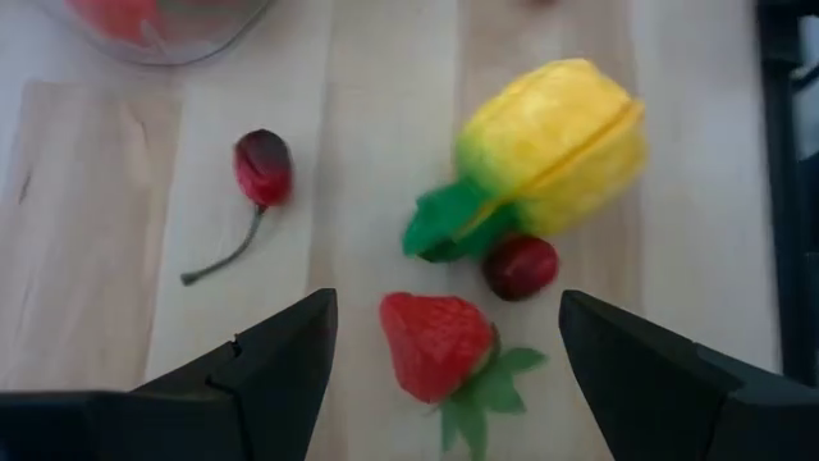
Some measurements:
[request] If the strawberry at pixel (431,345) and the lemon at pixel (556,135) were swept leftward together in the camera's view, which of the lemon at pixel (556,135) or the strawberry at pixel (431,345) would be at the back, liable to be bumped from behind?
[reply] the lemon
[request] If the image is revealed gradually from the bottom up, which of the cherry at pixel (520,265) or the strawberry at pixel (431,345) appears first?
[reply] the strawberry
